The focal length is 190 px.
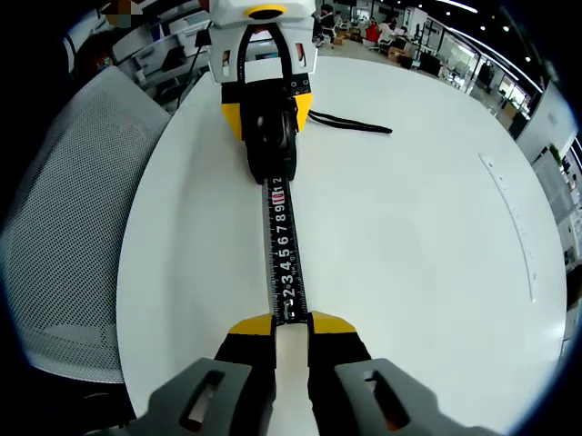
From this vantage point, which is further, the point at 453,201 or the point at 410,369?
the point at 453,201

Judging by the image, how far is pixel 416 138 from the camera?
22.1 centimetres

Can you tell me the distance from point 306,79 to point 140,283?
259 mm

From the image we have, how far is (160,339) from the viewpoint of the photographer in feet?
0.382

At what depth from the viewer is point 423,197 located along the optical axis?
0.572ft

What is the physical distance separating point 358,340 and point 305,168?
0.534 ft

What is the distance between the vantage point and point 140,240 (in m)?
0.159

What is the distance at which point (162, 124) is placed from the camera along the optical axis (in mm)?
258

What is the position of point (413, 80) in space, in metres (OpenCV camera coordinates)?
(0.350, -0.426, 0.361)

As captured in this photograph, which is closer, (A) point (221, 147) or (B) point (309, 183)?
(B) point (309, 183)

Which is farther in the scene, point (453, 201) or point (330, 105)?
point (330, 105)

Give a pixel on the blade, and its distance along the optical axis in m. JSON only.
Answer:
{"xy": [283, 246], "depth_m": 0.142}

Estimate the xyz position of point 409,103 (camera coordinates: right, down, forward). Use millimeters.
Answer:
(231, -244, 276)

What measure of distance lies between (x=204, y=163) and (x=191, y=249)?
0.350ft

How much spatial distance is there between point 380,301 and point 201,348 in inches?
5.83

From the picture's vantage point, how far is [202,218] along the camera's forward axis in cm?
16.8

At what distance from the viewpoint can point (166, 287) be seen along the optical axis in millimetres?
138

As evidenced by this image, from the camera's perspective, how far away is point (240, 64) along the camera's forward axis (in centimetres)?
12.6
